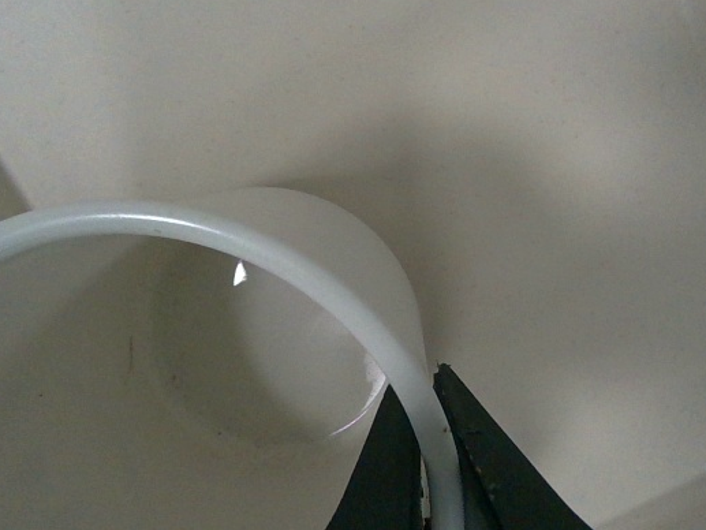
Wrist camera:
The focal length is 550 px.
Q1. From the viewpoint of this shot, is the mug at (261,249) under 5 inches away?
A1. yes

Q2. From the viewpoint of this shot, is the spot at pixel (100,0) under 4 inches away?
A2. no

Q3. From the viewpoint of this shot, is the spot at pixel (566,473) under 20 inches away?
A3. yes

Q4. From the viewpoint of this shot, is the spot at pixel (574,239) under 10 inches away?
A4. yes

Q5. From the viewpoint of this shot, is the spot at pixel (355,202) under 4 inches away?
A5. no

Q6. From the viewpoint of this shot, is the spot at pixel (582,328) under 9 inches away?
A6. yes

Q7. Looking at this photo, what's the depth of the spot at pixel (456,414)?
A7. It's roughly 3.2 inches from the lens.

